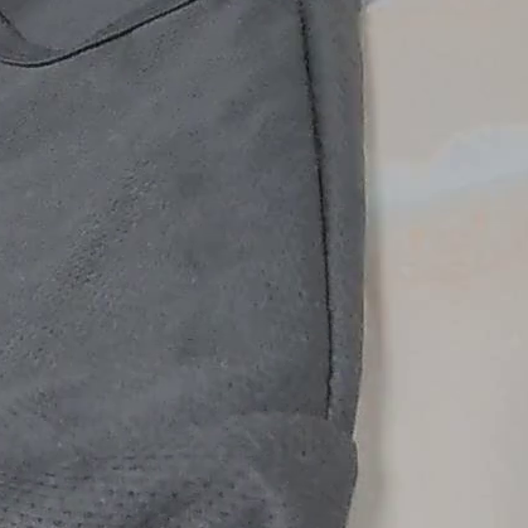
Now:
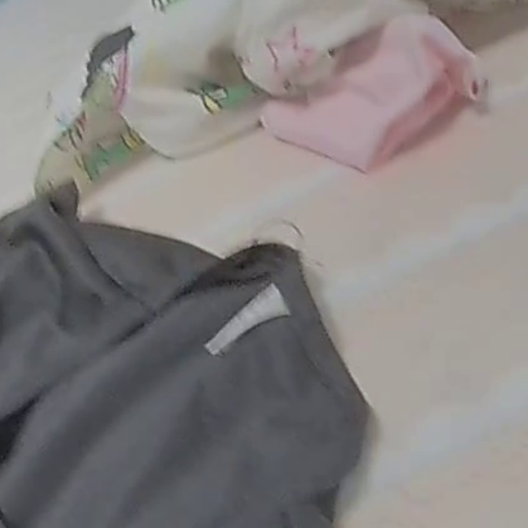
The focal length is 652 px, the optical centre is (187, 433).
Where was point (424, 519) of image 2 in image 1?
[462, 0]
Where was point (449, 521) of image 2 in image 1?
[490, 4]
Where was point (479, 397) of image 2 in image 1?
out of view
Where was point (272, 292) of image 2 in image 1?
out of view
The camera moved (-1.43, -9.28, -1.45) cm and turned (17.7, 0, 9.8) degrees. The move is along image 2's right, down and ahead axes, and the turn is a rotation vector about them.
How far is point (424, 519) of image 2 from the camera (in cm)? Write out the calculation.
Same point in image 1: (462, 0)
Lens distortion: too large to triangulate
Depth ≈ 17.4 cm
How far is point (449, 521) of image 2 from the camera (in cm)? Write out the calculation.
Same point in image 1: (490, 4)
Lens distortion: too large to triangulate
Depth ≈ 17.1 cm
